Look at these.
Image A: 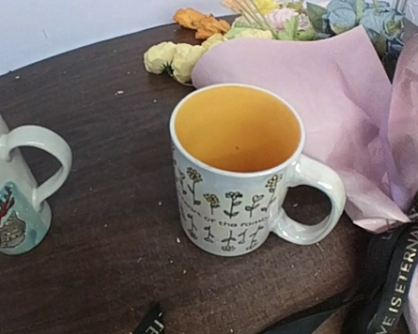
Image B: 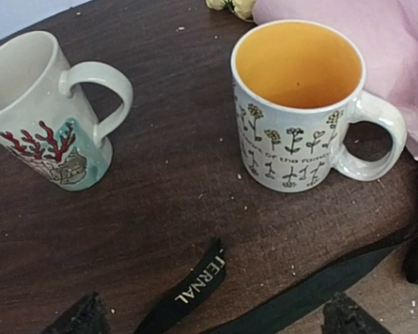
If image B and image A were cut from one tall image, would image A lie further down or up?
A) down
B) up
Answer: B
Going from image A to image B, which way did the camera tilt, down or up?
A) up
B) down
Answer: B
